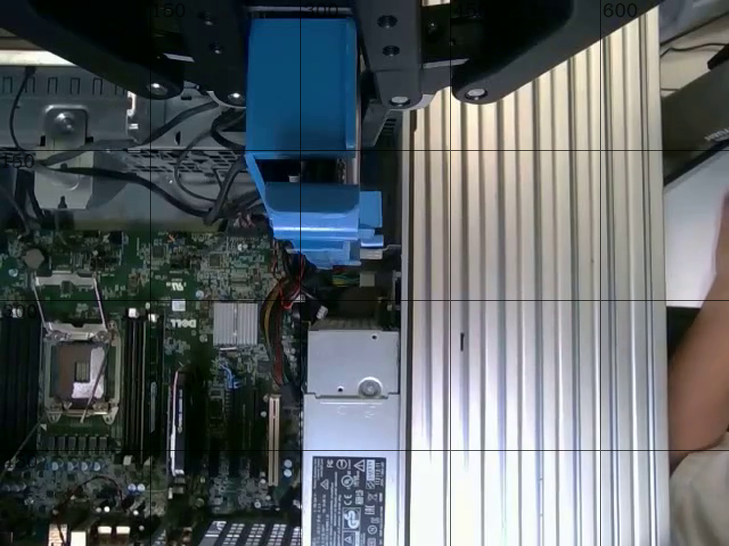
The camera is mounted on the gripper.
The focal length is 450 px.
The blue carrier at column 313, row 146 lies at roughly 4 in from the camera.
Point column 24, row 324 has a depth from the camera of 17 in.
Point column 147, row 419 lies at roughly 17 in from the camera.
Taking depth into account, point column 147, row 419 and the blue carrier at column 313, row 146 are 17 in apart.
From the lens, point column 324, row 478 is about 12 in away.
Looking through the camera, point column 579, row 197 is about 18 in away.
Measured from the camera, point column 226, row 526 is 17 in away.
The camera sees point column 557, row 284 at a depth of 18 in.
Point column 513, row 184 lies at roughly 18 in from the camera.
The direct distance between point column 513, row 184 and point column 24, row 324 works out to 20 in.
